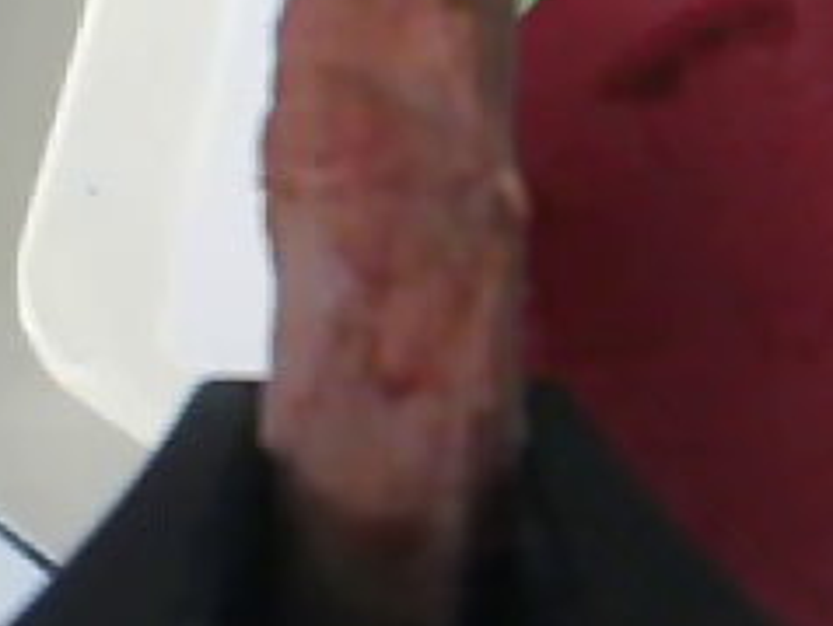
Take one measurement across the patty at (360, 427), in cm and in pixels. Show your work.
Physical size ≈ 1.6 cm
Edges: (264, 426), (523, 429)
Size in pixels = √((523 − 264)² + (429 − 426)²) = 259 px
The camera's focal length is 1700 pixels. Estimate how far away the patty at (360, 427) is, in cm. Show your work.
Depth = focal length × physical size / size in pixels = 1700 × 1.6 / 259 = 10.5 cm
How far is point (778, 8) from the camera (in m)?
0.167
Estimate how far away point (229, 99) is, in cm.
25.2
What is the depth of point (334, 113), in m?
0.103
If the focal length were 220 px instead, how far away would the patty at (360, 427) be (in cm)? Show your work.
Depth = focal length × physical size / size in pixels = 220 × 1.6 / 259 = 1.4 cm
